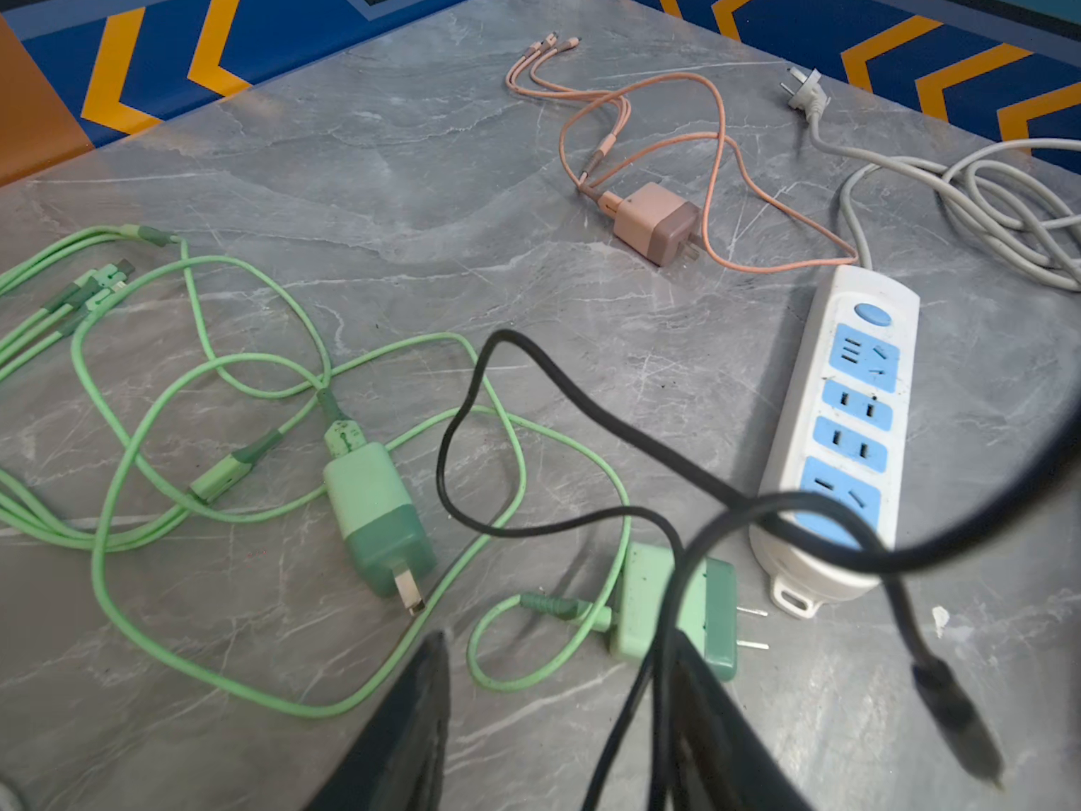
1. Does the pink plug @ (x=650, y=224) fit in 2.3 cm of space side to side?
no
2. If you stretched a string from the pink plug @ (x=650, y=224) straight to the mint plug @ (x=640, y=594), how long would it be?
A straight line from the pink plug @ (x=650, y=224) to the mint plug @ (x=640, y=594) would be 21.5 cm long.
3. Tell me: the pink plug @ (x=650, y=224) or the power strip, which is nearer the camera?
Out of the pink plug @ (x=650, y=224) and the power strip, closest to the camera is the power strip.
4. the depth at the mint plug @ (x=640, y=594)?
The estimated depth of the mint plug @ (x=640, y=594) from the camera is 18.6 cm.
